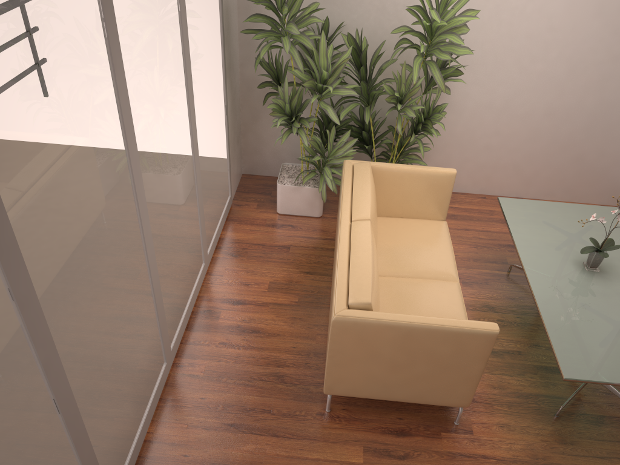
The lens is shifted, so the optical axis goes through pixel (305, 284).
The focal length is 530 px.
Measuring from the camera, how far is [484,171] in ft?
17.1

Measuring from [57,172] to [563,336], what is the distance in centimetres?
271

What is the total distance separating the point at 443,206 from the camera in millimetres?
4177

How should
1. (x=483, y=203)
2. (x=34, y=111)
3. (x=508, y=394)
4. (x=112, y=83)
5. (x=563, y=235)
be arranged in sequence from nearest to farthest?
1. (x=34, y=111)
2. (x=112, y=83)
3. (x=508, y=394)
4. (x=563, y=235)
5. (x=483, y=203)

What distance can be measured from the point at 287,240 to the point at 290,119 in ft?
3.28

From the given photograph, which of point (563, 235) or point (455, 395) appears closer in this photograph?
point (455, 395)

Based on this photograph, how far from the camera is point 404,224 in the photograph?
4133mm

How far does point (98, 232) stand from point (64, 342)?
0.48 meters

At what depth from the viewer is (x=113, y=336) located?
245 centimetres

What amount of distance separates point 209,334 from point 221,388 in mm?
487

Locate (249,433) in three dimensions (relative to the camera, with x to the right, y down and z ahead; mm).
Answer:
(-333, 867, 3114)

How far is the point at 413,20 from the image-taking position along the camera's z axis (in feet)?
14.5

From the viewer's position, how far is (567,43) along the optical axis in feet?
14.5

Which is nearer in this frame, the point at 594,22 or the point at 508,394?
the point at 508,394

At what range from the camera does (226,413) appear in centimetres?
321

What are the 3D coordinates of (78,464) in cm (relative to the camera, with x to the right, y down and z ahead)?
(-94, 74, 221)

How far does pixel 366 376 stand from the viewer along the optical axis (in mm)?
3010

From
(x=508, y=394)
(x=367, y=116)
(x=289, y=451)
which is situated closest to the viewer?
(x=289, y=451)

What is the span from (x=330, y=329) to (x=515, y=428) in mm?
1373

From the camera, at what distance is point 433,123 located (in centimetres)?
441

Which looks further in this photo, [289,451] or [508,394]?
[508,394]

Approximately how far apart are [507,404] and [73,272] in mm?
2657

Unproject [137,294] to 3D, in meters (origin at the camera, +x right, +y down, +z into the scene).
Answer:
(-0.86, 0.05, 2.71)
